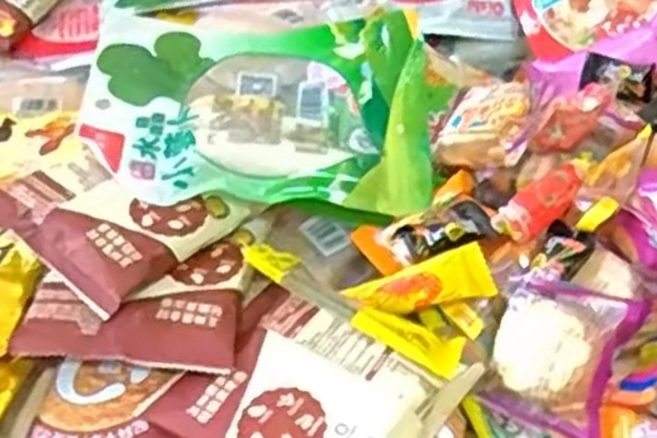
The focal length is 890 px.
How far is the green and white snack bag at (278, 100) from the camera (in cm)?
43.8
